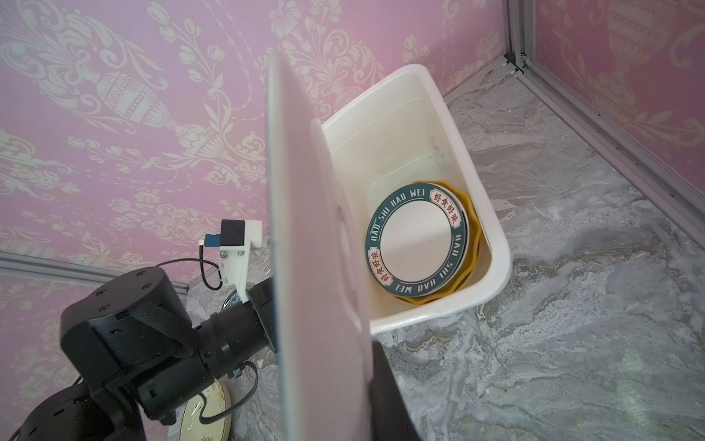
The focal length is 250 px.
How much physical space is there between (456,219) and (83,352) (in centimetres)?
41.4

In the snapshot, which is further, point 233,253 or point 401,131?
point 401,131

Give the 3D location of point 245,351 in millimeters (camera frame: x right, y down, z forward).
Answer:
(-111, 130, 256)

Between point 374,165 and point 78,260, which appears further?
point 78,260

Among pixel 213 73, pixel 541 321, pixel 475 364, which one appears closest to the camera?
pixel 541 321

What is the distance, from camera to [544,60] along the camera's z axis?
47.1 cm

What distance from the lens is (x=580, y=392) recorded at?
0.285 metres

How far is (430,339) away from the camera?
39.1 cm

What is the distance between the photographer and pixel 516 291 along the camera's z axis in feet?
1.151

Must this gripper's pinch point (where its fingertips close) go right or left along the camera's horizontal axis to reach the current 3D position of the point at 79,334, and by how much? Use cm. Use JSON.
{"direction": "left", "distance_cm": 19.7}

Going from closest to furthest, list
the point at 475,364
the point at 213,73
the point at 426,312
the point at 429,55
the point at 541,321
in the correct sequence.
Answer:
the point at 426,312
the point at 541,321
the point at 475,364
the point at 213,73
the point at 429,55

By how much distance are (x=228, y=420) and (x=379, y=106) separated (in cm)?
68.3

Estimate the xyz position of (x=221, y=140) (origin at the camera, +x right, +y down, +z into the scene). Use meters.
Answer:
(-0.275, -0.147, 0.516)

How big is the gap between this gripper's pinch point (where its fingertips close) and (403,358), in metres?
0.359

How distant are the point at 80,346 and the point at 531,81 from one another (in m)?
0.702

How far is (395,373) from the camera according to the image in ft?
1.320

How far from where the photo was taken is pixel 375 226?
1.544ft

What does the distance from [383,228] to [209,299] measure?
64.4cm

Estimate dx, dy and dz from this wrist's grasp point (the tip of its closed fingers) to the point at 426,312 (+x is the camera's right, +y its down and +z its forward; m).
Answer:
(0.085, 0.053, 0.191)

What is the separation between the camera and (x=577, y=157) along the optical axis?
0.364 metres

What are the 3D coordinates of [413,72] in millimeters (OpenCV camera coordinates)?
(95, -209, 387)

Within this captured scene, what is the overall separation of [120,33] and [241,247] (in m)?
0.349

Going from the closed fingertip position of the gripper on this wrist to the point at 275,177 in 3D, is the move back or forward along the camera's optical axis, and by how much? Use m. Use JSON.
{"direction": "back", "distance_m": 0.037}

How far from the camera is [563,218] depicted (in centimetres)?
34.9

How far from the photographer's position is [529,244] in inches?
14.21

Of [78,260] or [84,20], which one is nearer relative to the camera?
[84,20]
